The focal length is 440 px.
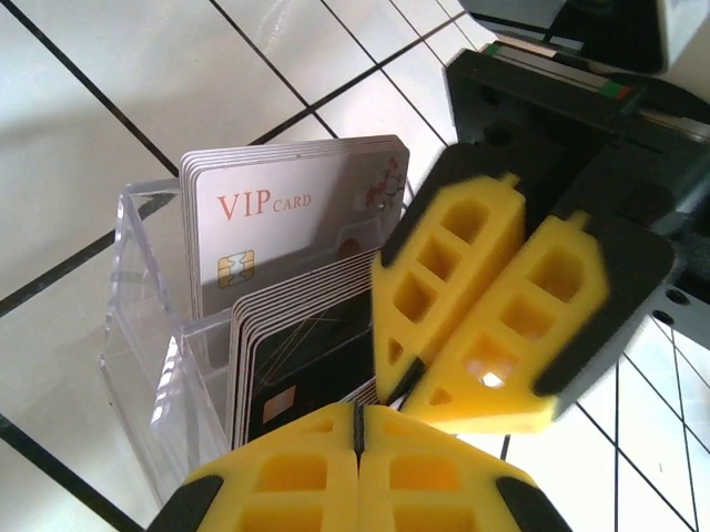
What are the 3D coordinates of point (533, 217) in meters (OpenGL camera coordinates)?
(0.043, 0.012, -0.104)

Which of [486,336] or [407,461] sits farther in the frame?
[486,336]

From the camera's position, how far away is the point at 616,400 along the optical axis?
329 millimetres

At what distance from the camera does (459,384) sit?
0.099 m

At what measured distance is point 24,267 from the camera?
133 mm

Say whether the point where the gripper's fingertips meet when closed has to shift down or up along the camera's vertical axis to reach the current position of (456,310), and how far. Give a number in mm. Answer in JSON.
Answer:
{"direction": "up", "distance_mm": 24}

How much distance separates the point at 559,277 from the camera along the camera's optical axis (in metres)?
0.097

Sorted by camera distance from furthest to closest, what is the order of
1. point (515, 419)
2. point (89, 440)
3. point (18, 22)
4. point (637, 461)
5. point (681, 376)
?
point (681, 376) → point (637, 461) → point (18, 22) → point (89, 440) → point (515, 419)

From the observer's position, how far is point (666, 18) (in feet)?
0.249

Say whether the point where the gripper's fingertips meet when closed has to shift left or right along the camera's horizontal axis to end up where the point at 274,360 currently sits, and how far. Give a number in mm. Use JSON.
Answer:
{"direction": "left", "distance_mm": 20}

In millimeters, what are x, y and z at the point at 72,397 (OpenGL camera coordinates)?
(-82, -38, -127)

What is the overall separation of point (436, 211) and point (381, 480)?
67 mm

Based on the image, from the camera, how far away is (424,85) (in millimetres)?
353

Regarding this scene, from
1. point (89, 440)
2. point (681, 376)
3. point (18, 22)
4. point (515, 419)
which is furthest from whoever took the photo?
point (681, 376)

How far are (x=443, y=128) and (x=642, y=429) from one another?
28.0cm

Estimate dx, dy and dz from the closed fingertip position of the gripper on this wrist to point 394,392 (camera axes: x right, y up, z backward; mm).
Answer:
(9, 4, -14)

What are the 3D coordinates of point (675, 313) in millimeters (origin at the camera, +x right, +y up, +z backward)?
(93, -13, -125)

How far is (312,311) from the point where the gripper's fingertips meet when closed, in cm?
3.1

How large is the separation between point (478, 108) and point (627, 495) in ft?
0.948

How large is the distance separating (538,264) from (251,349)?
6.6 cm

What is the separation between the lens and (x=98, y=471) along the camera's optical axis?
123mm

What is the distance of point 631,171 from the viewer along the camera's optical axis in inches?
3.53

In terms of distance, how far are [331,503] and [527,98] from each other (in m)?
0.099

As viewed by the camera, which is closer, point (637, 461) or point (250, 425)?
point (250, 425)

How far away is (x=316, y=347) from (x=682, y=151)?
0.301 ft

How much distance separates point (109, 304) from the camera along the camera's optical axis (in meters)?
0.139

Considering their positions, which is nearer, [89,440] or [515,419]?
[515,419]
